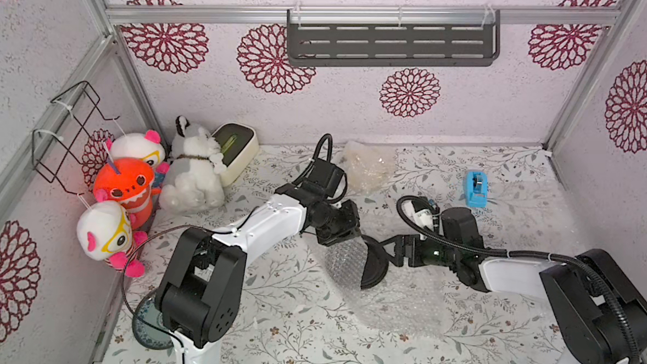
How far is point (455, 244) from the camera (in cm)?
71.8
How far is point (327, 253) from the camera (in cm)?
95.8
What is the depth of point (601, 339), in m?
0.475
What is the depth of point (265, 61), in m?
1.065
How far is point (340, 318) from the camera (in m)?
0.905
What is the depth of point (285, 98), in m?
1.160
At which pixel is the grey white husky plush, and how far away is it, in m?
(194, 182), 1.003 m
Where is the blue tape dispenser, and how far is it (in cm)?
(477, 184), 110.5 cm
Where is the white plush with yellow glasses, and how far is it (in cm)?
(105, 228), 81.9 cm
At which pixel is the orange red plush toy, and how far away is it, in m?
(126, 182), 0.907 m
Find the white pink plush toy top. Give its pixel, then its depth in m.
(148, 146), 0.960 m
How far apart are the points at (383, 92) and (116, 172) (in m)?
0.700
